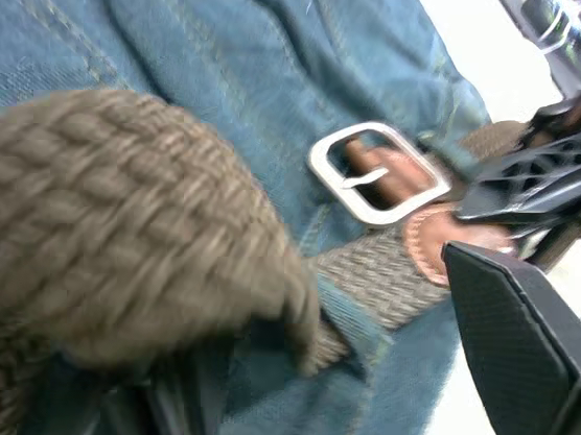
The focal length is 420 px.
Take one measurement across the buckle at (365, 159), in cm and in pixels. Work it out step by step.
Actual size ~ 4.3 cm
Edges: (339, 130), (413, 211)
Size in the image = sqrt((413 - 339)**2 + (211 - 130)**2) = 110 px
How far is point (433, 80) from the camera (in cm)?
27.9
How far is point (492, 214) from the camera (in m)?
0.154
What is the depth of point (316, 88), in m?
0.196
